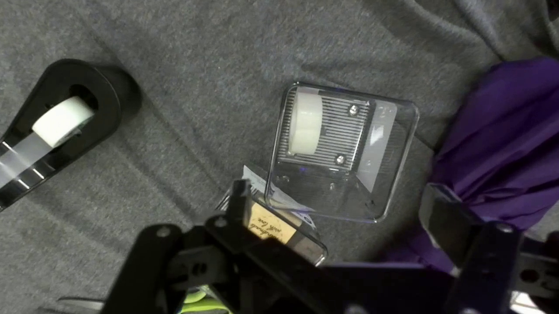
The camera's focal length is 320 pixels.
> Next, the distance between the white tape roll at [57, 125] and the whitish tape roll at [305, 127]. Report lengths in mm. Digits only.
198
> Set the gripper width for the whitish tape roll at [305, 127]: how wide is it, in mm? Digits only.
26
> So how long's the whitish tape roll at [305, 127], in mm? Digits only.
50
